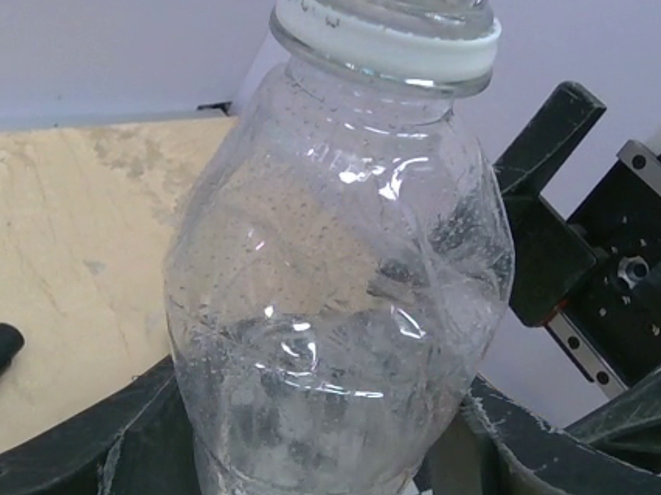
How much further from the lens than the surface at (458,306) is the surface at (152,221)? Reply in plain English.
=> Around 0.520 metres deeper.
From this vantage point, how far off is the surface at (565,390)? Reply in plain English.
=> Close to 0.680 metres.
how far away is the surface at (137,446) from the camera in this shot
Reply in plain English.
=> Around 0.090 metres.
Tell me the distance from the camera to the surface at (363,34). Reply in plain English.
=> Its depth is about 0.072 metres.
